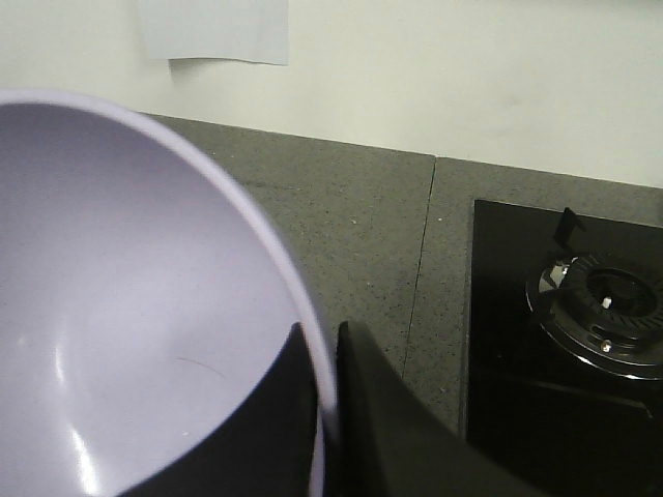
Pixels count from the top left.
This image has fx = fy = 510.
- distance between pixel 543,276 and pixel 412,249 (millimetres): 149
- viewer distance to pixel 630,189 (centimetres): 73
